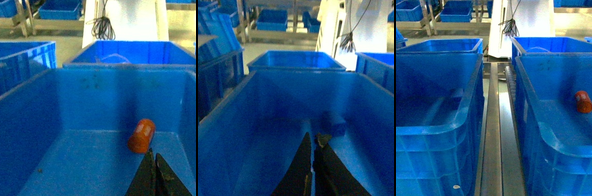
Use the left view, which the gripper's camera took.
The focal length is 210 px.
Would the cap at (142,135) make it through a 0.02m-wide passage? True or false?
False.

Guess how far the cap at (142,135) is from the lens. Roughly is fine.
Approx. 16in.

